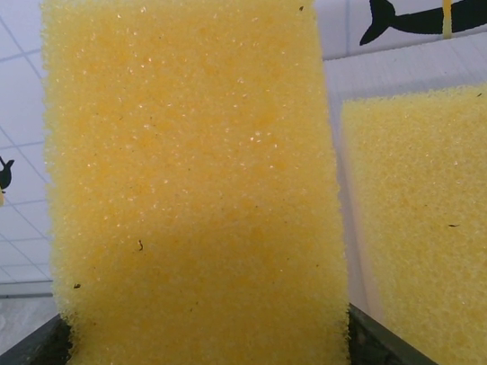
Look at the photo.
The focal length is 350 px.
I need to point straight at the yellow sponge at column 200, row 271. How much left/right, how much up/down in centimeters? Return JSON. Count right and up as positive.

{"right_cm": -0.2, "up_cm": 2.3}

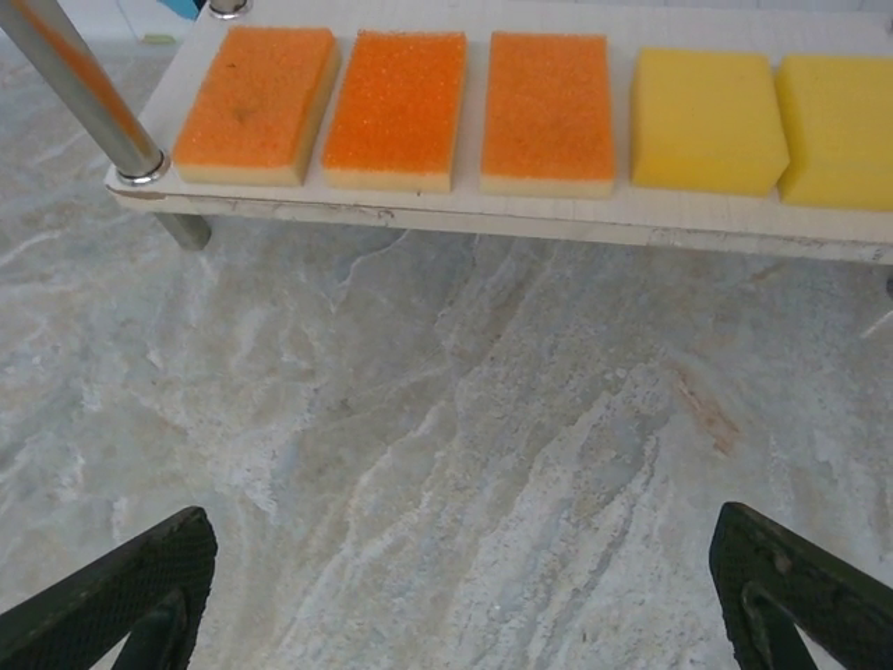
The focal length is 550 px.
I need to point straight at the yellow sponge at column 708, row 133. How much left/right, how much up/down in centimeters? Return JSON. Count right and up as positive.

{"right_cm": 12.5, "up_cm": 4.5}

